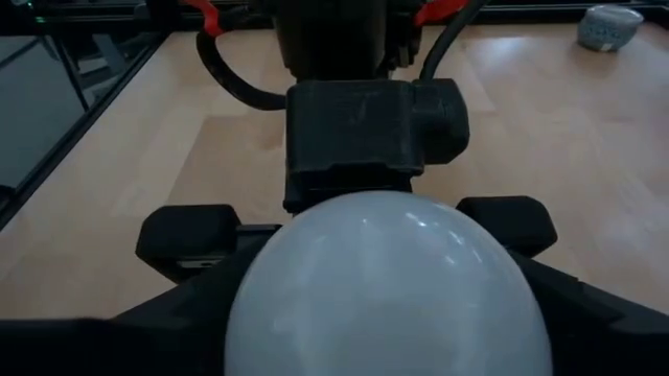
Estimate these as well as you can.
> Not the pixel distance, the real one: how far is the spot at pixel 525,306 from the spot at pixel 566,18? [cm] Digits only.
60.8
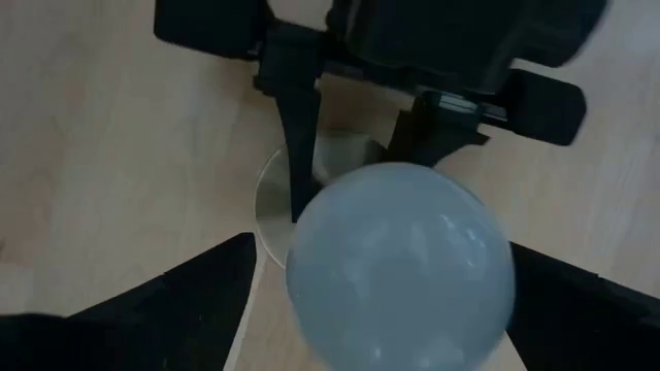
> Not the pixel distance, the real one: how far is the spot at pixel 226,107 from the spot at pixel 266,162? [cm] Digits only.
4.1
